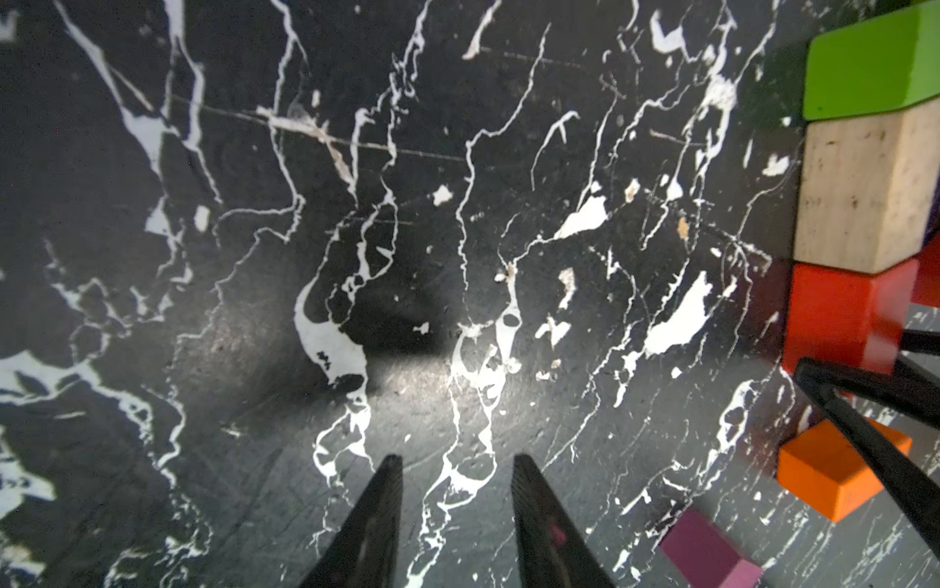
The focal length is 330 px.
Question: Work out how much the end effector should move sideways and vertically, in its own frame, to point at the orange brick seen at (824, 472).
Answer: 20.6 cm right and 8.3 cm down

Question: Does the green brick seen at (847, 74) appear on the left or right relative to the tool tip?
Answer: right

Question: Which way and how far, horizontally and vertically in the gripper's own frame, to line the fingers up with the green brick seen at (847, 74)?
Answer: 14.7 cm right and 10.0 cm up

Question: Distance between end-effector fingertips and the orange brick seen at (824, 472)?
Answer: 23.0 cm

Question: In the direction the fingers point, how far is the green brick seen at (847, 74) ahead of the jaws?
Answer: 8.3 cm

